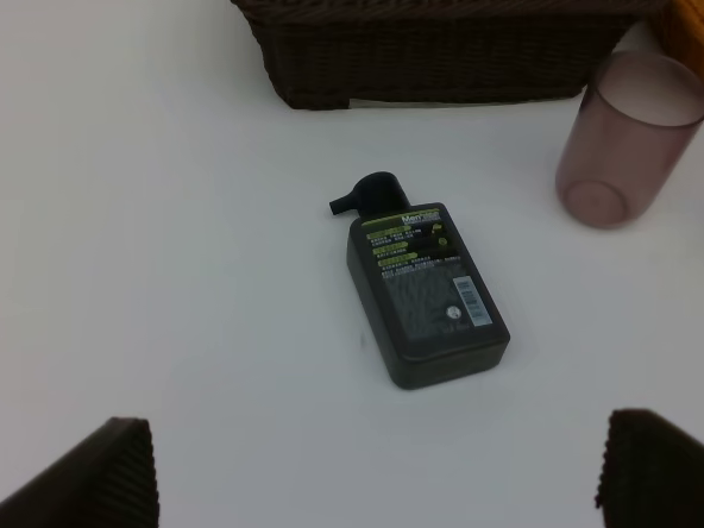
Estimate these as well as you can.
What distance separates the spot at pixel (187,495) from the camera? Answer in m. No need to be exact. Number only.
0.36
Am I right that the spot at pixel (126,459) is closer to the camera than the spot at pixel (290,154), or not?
yep
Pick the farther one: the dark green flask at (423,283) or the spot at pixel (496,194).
spot at pixel (496,194)
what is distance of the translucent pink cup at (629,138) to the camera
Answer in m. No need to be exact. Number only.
0.41
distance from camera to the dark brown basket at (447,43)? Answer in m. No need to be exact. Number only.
0.48
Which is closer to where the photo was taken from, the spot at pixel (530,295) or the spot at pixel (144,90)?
spot at pixel (530,295)
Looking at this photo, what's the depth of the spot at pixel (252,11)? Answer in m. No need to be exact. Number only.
0.45
